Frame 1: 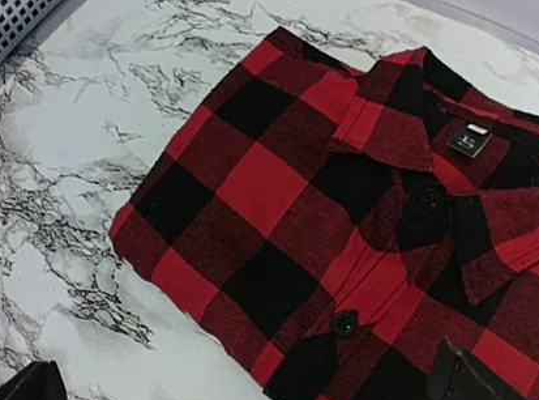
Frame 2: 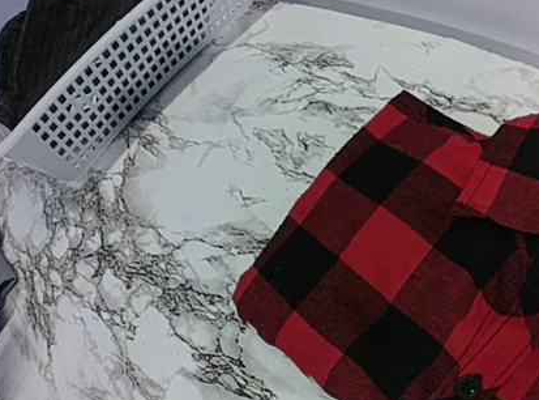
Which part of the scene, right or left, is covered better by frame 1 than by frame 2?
Right.
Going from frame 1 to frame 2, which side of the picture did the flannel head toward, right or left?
Right.
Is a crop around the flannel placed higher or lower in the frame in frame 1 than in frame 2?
Higher.
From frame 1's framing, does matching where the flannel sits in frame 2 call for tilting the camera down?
No.
